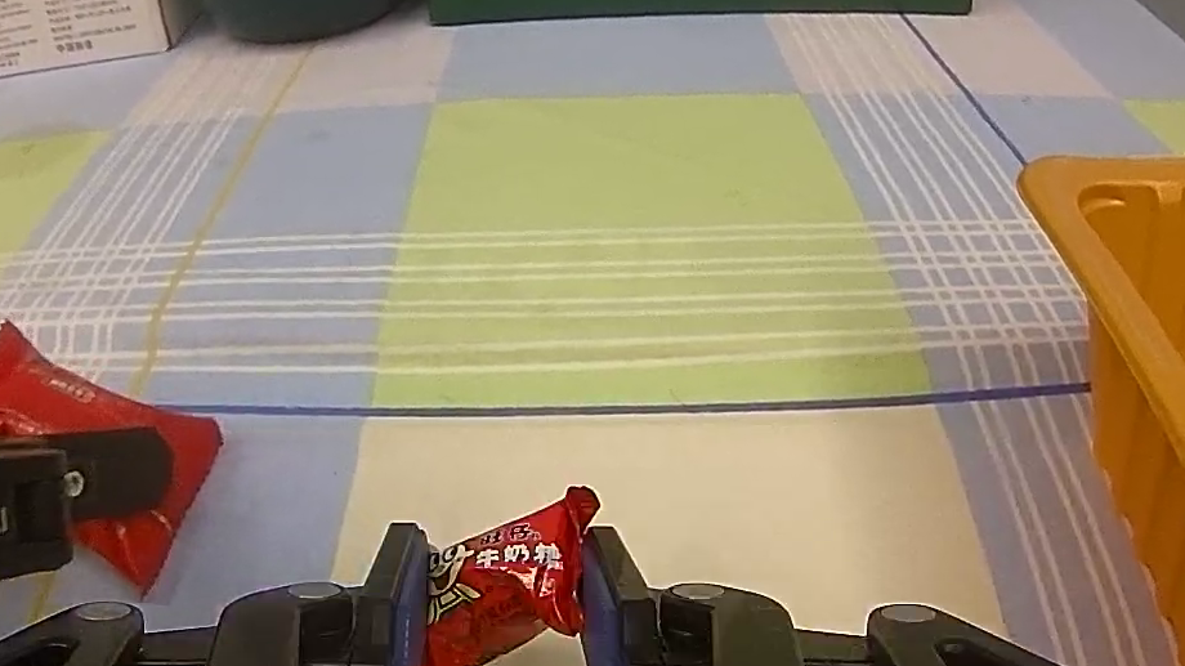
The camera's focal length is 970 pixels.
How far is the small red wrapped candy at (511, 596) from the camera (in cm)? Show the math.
Physical span ≈ 1.8 cm
Opposite edges: (487, 531), (528, 642)
Span in the image = √((528 − 487)² + (642 − 531)²) = 118 px
Distance = focal length × physical span ÷ span in the image = 970 × 1.8 ÷ 118 = 14.8 cm
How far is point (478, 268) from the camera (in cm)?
29.3
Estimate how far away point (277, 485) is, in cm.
23.1
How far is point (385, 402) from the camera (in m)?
0.250
